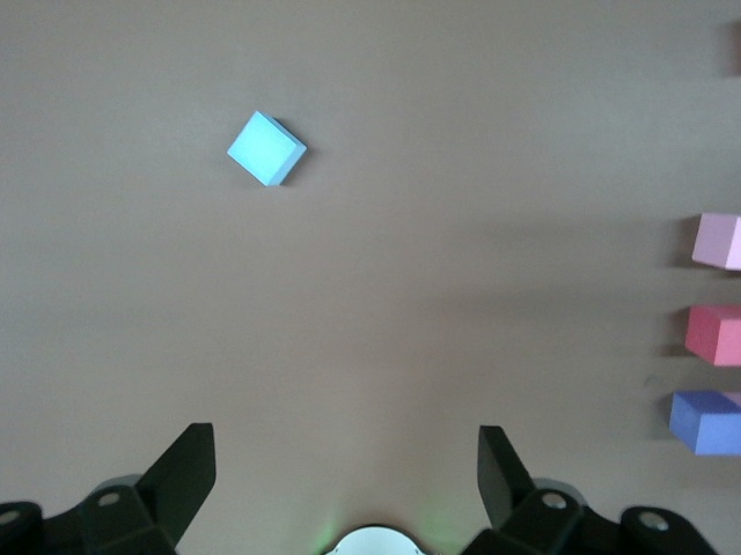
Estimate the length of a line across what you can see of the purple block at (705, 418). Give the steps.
True span ≈ 8.4 cm
Edge pixels: (705, 391), (705, 454)
Apparent span = 454 - 391 = 63 px
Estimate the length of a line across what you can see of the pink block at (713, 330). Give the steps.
True span ≈ 7.4 cm
Edge pixels: (713, 305), (713, 363)
Apparent span = 363 - 305 = 58 px
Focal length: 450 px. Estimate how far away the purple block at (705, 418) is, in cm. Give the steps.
Distance = focal length * true span / apparent span = 450 * 8.4 / 63 = 60.0 cm
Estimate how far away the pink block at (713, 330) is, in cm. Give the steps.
Distance = focal length * true span / apparent span = 450 * 7.4 / 58 = 57.4 cm
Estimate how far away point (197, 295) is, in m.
0.627
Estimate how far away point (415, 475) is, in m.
0.679
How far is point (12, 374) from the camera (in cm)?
67.1
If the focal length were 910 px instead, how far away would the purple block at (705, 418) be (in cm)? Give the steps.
Distance = focal length * true span / apparent span = 910 * 8.4 / 63 = 121.3 cm
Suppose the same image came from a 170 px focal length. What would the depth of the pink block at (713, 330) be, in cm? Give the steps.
Distance = focal length * true span / apparent span = 170 * 7.4 / 58 = 21.7 cm
